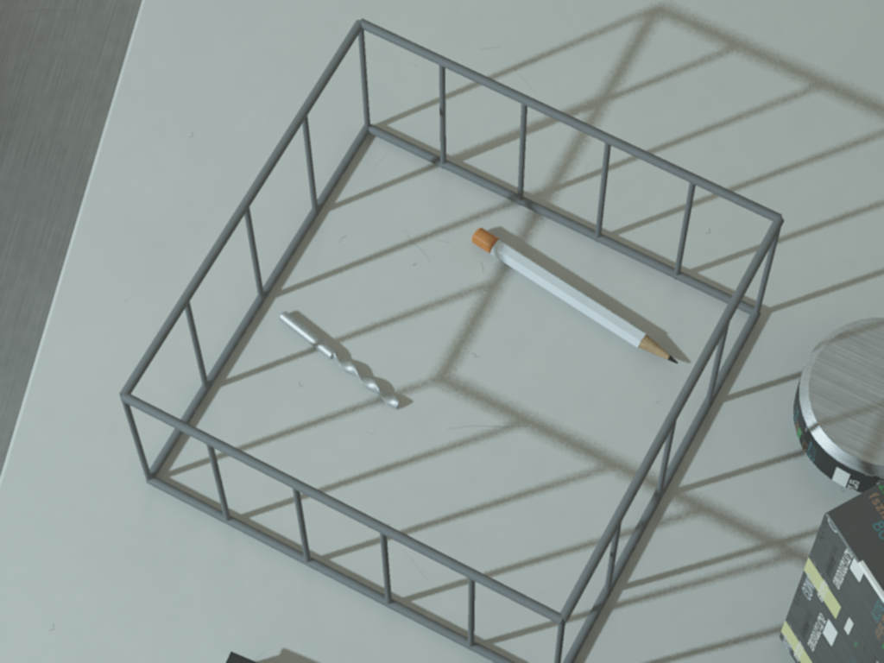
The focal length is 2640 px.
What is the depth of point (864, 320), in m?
1.315
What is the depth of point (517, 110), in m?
1.401
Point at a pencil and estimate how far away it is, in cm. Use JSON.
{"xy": [567, 293], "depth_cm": 134.9}
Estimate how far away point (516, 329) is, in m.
1.350
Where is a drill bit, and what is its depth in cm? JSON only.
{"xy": [333, 355], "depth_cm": 133.9}
